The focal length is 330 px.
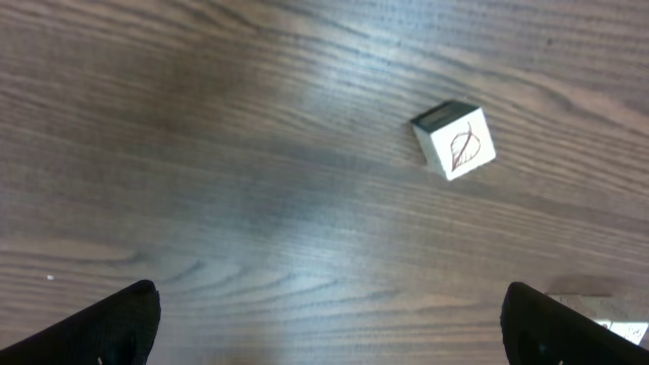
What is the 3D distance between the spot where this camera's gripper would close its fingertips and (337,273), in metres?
0.143

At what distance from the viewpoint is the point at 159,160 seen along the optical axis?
0.640ft

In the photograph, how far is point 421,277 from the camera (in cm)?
24.3

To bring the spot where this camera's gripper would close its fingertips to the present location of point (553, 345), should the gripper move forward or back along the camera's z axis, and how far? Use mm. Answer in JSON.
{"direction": "back", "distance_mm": 26}

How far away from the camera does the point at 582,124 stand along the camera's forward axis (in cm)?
21.1

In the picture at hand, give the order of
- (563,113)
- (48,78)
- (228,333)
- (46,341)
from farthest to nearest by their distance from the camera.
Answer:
1. (228,333)
2. (563,113)
3. (48,78)
4. (46,341)

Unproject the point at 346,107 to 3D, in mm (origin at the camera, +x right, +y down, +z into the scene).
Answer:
(12, -44, 194)

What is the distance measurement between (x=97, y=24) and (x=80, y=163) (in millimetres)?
79

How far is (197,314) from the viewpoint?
0.237m

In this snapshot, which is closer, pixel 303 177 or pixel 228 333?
pixel 303 177

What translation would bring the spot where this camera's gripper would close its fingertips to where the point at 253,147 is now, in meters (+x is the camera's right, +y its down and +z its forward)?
(-0.042, -0.055, 0.102)

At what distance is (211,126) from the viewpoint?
0.626 ft

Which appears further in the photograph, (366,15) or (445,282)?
(445,282)

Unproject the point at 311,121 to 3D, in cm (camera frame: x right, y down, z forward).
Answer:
(-0.8, -3.7, 19.5)

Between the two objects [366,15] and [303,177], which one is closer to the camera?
[366,15]

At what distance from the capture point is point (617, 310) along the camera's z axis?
0.863ft

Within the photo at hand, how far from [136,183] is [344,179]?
0.417 feet

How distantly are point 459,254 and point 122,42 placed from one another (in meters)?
0.250

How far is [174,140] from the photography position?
7.55 inches

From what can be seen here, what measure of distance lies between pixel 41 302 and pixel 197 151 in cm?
15.7

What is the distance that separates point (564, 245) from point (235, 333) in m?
0.255

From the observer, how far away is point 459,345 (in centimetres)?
27.2

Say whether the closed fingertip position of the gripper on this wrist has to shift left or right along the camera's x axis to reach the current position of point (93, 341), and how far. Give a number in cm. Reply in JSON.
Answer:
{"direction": "left", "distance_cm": 4.6}

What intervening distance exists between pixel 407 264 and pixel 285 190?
10.4 cm

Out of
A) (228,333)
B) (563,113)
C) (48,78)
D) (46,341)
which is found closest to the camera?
(46,341)

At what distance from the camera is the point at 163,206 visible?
20.5cm

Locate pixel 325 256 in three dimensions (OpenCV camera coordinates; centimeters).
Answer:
(0.0, 5.0, 22.9)
